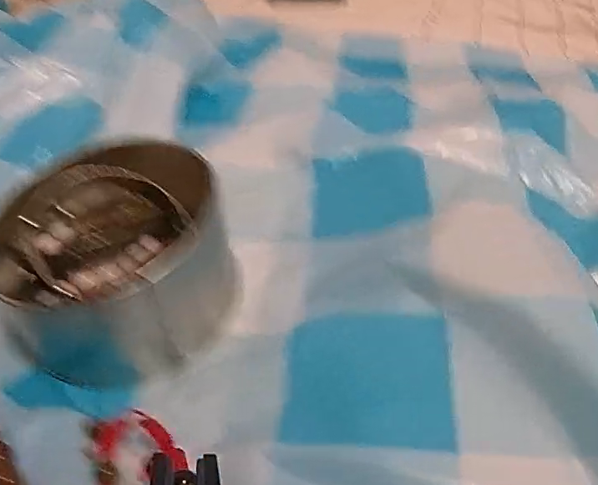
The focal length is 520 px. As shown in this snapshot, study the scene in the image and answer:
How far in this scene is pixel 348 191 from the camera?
0.25 m

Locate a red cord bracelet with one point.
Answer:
[137,454]

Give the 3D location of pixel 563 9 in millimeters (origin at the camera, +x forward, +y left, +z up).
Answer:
(579, -369, 326)

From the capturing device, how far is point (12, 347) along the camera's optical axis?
186 mm

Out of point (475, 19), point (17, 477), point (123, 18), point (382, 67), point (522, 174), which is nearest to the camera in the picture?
point (17, 477)

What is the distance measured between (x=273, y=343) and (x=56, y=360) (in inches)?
3.18

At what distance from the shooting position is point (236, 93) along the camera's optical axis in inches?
13.68

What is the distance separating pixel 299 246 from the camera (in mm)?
228

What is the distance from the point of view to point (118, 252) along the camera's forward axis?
0.685 ft

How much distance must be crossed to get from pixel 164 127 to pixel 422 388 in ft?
0.64

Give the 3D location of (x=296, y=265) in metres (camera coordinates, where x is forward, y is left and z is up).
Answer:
(0.220, 0.001, -0.010)

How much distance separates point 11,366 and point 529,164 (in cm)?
27.7

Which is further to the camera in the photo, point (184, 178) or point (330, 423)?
point (184, 178)

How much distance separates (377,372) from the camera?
0.531 ft

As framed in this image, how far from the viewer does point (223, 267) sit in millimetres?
193

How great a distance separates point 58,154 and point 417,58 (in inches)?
12.71

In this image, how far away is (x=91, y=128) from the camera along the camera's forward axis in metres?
0.26

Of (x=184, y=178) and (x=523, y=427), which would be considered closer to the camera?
(x=523, y=427)
